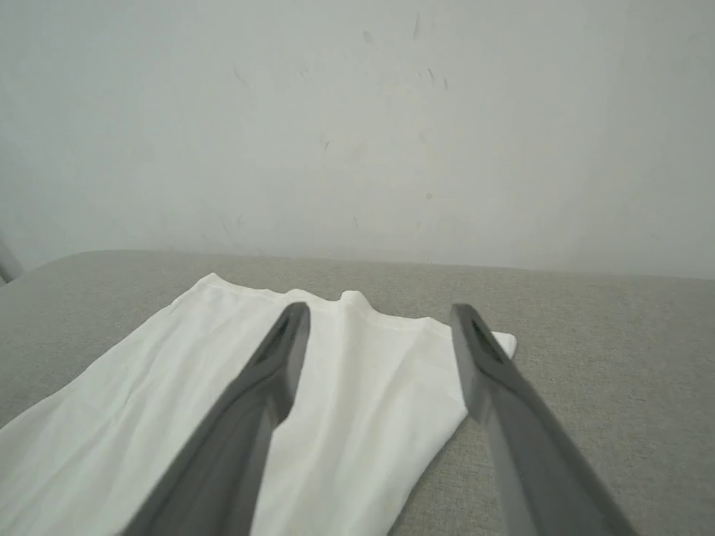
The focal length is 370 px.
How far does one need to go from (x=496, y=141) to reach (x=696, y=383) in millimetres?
350

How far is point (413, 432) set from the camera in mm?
242

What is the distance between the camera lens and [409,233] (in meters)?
0.596

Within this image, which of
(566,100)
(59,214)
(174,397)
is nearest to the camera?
(174,397)

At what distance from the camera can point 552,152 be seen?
1.530ft

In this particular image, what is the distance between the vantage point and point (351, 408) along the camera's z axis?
10.55 inches

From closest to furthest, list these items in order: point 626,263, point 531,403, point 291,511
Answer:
point 531,403
point 291,511
point 626,263

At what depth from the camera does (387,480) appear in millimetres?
221

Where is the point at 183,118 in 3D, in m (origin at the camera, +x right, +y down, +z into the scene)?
(-0.282, -0.242, 0.609)

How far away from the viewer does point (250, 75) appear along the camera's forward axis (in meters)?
0.535

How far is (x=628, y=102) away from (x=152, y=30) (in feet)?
2.151

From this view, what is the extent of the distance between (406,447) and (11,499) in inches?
10.60

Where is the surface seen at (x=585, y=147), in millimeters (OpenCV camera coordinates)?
(293, -156, 450)

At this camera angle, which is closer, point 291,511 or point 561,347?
point 291,511

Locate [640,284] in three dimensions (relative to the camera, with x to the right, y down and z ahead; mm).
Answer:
(311, 18, 379)

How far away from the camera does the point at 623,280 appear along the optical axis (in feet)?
1.276

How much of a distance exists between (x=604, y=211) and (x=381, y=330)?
37.7cm

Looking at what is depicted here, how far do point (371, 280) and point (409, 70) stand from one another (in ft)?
0.907

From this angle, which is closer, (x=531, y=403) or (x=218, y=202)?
(x=531, y=403)

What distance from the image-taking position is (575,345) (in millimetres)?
300

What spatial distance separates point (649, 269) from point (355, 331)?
465 millimetres

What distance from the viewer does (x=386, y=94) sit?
49.0cm
